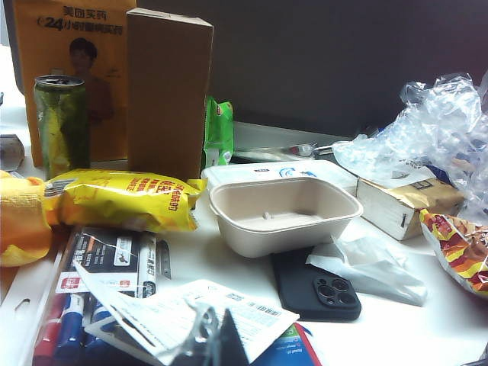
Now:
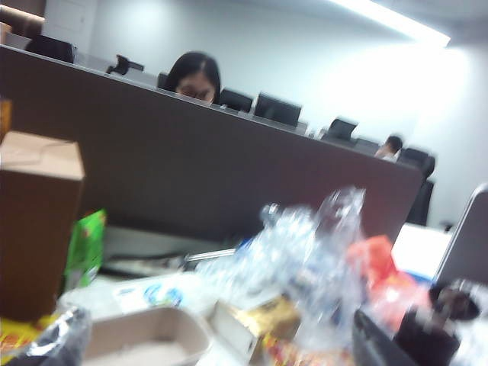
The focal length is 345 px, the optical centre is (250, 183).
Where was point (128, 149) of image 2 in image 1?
[249, 34]
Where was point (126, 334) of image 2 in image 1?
[267, 202]
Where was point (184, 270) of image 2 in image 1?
[315, 158]
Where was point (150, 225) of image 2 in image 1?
[275, 120]
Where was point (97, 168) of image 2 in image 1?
[220, 59]
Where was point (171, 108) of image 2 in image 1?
out of view
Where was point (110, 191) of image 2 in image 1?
[234, 84]
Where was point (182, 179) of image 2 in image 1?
[307, 64]
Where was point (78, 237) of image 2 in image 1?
[211, 112]
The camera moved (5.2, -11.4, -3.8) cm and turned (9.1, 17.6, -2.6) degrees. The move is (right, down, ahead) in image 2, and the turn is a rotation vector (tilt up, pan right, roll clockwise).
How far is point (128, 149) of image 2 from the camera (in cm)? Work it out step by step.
Match in image 1: (249, 34)
Lens distortion: small
Without the rotation = (249, 34) rotated by (-9.1, -17.6, 2.6) degrees = (148, 88)
Shift in y = 88 - 149 = -61 px
Pixels from centre = 88 - 183 = -95 px
Depth = (focal length * move down - pixels from centre * move ahead) / shift = (345 * (-11.4) - (-95) * (-3.8)) / (-61) = (-3933 - 361) / (-61) = -4294 / (-61) = 70.4 cm
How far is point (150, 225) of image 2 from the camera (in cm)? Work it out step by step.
Match in image 1: (275, 120)
Lens distortion: small
Without the rotation = (275, 120) rotated by (-9.1, -17.6, 2.6) degrees = (169, 174)
Shift in y = 174 - 225 = -51 px
Pixels from centre = 174 - 183 = -9 px
Depth = (focal length * move down - pixels from centre * move ahead) / shift = (345 * (-11.4) - (-9) * (-3.8)) / (-51) = (-3933 - 34.2) / (-51) = -3967.2 / (-51) = 77.8 cm
